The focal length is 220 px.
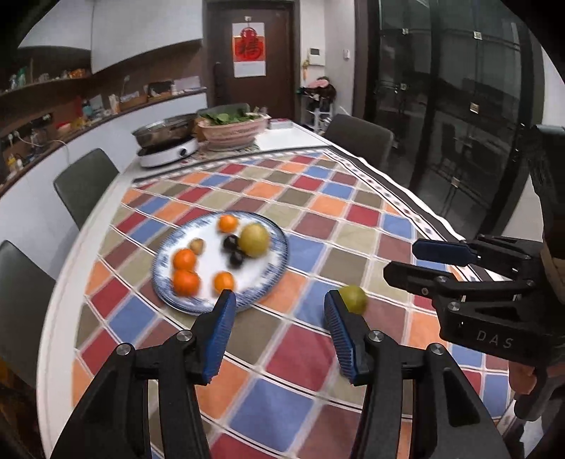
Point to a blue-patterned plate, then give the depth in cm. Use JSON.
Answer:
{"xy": [278, 262], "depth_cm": 30.6}

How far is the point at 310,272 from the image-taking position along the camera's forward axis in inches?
12.07

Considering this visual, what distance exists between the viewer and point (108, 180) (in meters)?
0.704

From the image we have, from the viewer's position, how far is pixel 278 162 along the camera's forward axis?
61.6 cm

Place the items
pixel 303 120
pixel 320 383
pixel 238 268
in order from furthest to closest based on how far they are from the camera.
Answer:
pixel 303 120, pixel 238 268, pixel 320 383

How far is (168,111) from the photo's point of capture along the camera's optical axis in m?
1.403

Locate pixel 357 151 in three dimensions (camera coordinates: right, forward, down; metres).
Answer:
(0.285, 0.719, -0.326)

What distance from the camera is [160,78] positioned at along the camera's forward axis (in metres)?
1.350

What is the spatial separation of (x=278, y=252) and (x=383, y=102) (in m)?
1.811

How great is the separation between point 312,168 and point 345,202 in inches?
7.24

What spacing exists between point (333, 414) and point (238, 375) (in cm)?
10.9

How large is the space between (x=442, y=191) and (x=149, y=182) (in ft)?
5.154

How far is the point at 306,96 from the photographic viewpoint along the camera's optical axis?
6.035ft

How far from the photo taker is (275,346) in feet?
0.736

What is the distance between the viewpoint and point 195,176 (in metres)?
0.569

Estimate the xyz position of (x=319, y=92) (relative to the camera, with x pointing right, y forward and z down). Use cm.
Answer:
(37.1, 170.9, -141.6)

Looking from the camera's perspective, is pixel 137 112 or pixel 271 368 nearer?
pixel 271 368

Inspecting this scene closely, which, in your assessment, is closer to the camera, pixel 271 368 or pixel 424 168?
pixel 271 368
